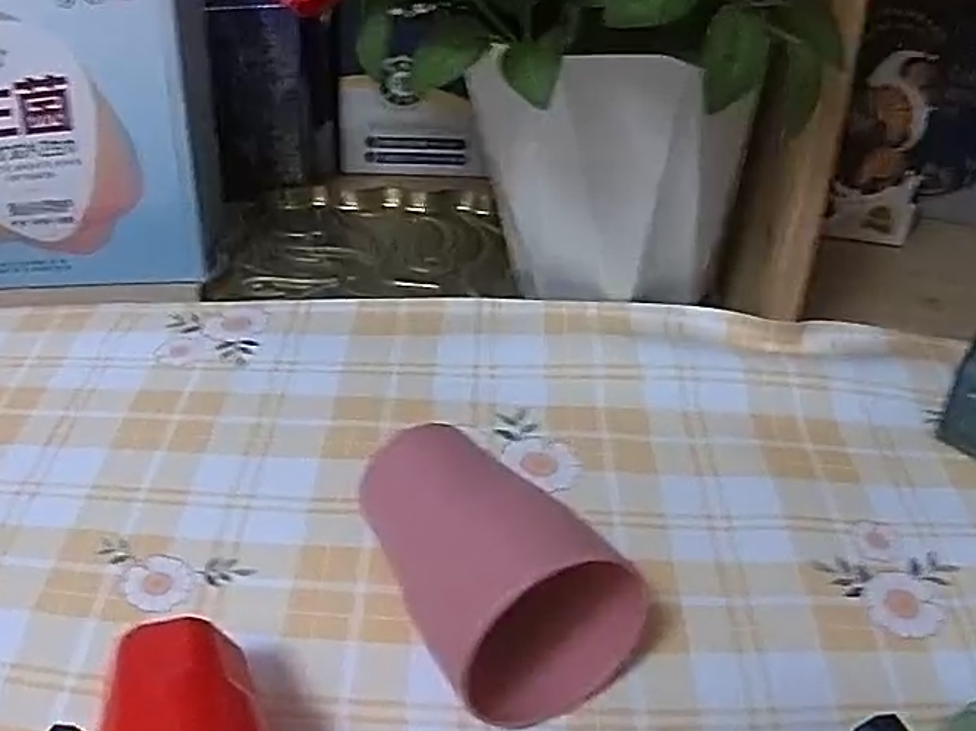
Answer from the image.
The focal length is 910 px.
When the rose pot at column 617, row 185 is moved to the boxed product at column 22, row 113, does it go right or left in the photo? left
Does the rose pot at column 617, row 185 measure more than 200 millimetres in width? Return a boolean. False
